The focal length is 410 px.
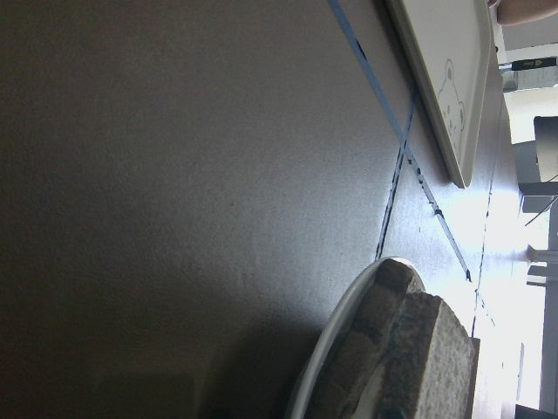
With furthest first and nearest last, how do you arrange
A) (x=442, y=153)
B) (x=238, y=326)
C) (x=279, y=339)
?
(x=442, y=153) > (x=279, y=339) > (x=238, y=326)

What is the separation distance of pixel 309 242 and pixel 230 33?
10.8 centimetres

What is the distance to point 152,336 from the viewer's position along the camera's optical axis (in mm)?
136

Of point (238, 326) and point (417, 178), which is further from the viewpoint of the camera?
point (417, 178)

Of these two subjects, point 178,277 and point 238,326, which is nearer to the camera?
point 178,277

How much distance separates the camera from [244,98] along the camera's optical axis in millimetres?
170

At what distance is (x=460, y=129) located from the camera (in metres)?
0.480

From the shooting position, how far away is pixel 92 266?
0.388 feet

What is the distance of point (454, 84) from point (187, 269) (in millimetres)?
415

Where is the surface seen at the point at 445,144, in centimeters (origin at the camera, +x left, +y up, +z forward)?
(-16.2, 6.5, 39.4)

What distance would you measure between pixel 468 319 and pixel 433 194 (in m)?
0.257

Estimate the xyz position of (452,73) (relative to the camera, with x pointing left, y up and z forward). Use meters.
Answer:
(-0.190, 0.151, 0.444)

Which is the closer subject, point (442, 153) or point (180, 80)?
point (180, 80)

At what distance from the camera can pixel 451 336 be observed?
0.212 meters

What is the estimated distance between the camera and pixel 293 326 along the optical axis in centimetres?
20.5

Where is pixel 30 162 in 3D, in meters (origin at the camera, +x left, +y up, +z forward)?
(0.064, 0.013, 0.104)

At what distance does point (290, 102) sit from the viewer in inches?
7.76

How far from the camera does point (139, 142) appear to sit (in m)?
0.129

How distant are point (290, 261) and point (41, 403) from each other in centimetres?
12.0

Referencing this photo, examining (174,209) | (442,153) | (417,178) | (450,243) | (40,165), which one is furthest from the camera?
(450,243)

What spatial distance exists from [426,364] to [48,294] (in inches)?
6.04

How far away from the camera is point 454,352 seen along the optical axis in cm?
22.1
